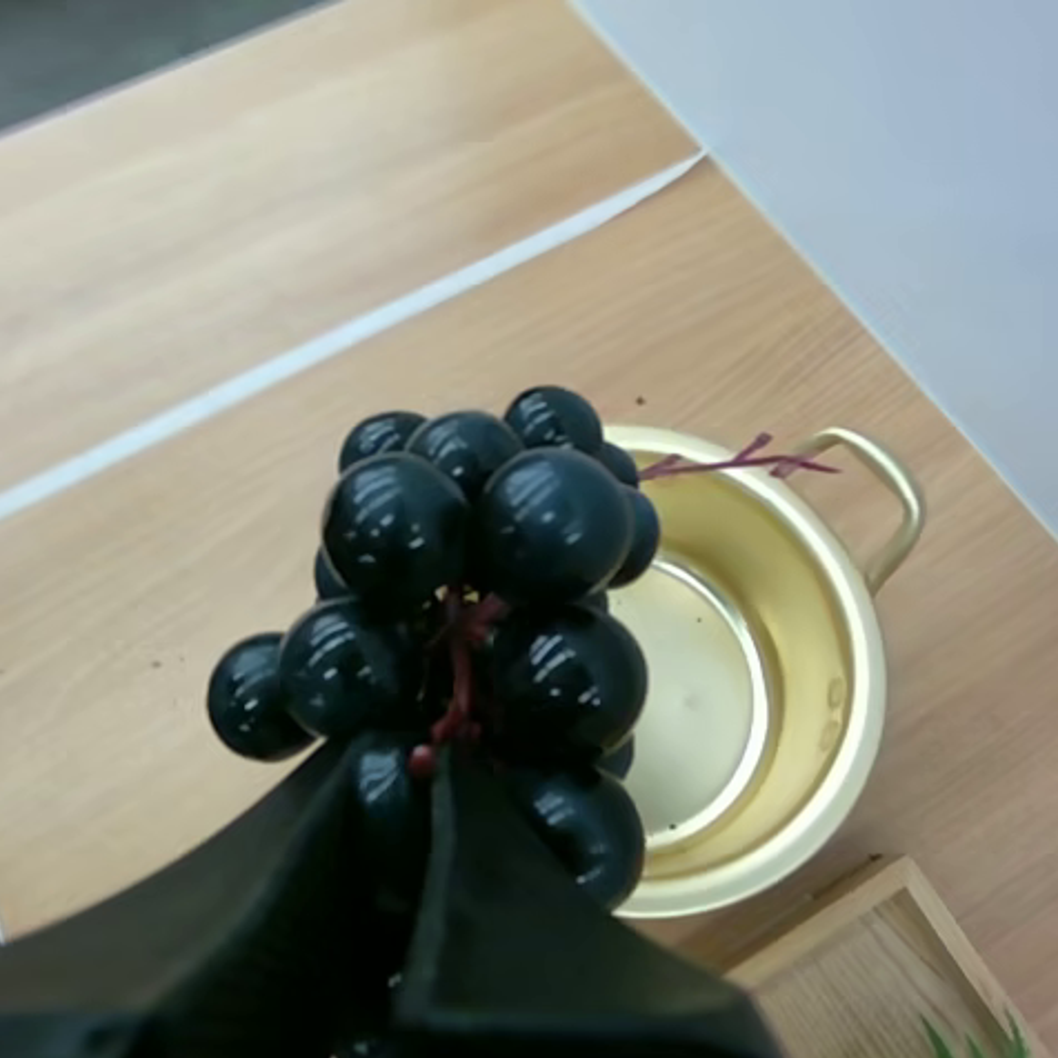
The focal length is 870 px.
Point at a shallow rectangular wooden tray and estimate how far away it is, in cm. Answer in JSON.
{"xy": [845, 979], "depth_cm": 30.2}
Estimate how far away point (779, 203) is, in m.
0.436
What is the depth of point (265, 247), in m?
0.446
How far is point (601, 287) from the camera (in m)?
0.432
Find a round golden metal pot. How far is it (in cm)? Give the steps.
Pixel: (719, 732)
Edge pixels: (698, 912), (782, 480)
Size in pixels = √((782 − 698)² + (912 − 480)²) = 440 px
Real size ≈ 14.7 cm
Depth = focal length × real size ÷ size in pixels = 870 × 14.7 ÷ 440 = 29.1 cm
